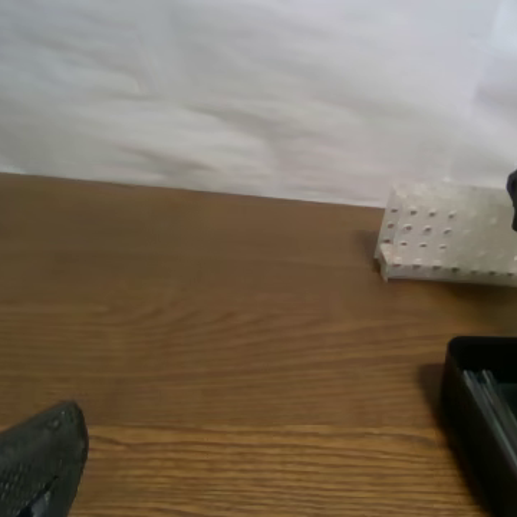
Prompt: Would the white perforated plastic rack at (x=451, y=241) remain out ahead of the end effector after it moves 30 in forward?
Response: No.

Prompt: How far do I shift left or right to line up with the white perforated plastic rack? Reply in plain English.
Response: To line the gripper up with the white perforated plastic rack, it needs to move 5.0 in to the right.

